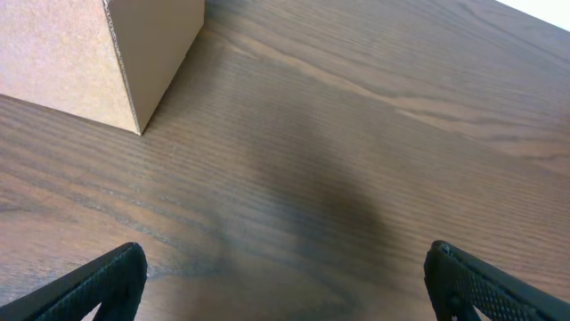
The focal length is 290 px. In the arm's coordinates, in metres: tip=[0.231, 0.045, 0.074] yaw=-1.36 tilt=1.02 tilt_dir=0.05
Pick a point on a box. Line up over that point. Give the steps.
Box: pixel (93, 52)
Where the gripper would land: (246, 298)
Error right in the image ~ -0.093 m
Error up in the image ~ 0.098 m
Image right, in the arm's axes = (cos(yaw), sin(yaw)) = (cos(-1.36), sin(-1.36)) = (0.209, -0.978)
Image up, in the arm's axes = (-sin(yaw), cos(yaw)) = (0.978, 0.209)
Move = error right * image right + error up * image up = -0.093 * (0.209, -0.978) + 0.098 * (0.978, 0.209) = (0.076, 0.111) m
Target = tip + move = (0.231, 0.045) + (0.076, 0.111) = (0.307, 0.156) m
Length of the move = sqrt(0.076**2 + 0.111**2) = 0.135 m
Already lined up (within 0.02 m)? 0.135 >= 0.02, so no
